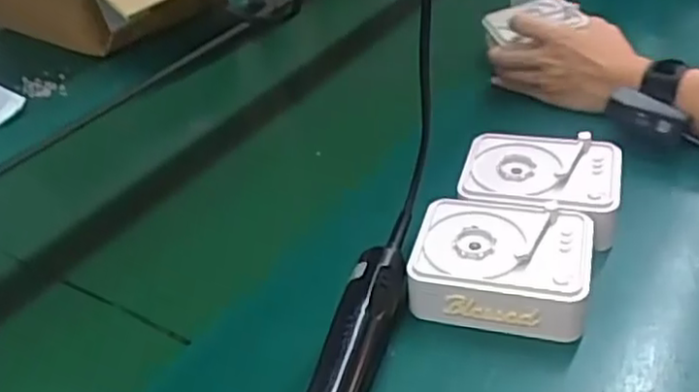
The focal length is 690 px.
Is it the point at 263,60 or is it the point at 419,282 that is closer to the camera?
the point at 419,282

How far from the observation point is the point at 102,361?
1.815 ft

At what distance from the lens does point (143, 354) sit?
544 mm

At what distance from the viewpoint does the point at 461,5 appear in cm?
119.5

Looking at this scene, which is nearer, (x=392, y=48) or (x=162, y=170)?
(x=162, y=170)

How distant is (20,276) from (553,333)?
46.9 cm

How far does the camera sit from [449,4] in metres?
1.19

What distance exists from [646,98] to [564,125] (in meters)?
0.10

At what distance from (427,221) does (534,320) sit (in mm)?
110

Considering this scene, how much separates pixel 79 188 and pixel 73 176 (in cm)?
2.0

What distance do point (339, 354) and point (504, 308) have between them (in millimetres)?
122

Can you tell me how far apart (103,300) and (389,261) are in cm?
26.1

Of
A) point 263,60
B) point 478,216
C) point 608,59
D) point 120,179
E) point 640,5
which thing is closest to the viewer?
point 478,216

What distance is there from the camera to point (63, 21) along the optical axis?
1.01m

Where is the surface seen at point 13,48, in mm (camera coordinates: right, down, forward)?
(-531, -234, 1097)

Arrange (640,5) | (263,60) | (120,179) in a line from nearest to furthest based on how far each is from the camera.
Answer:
(120,179), (640,5), (263,60)

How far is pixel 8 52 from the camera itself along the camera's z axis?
1083 mm

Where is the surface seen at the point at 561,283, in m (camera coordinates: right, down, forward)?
(0.144, 0.060, 0.472)

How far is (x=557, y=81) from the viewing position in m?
0.72

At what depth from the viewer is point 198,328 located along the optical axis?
560 millimetres

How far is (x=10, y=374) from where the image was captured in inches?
21.80

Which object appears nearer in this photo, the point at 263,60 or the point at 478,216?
the point at 478,216

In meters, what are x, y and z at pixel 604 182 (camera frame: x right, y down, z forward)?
(0.204, -0.010, 0.555)
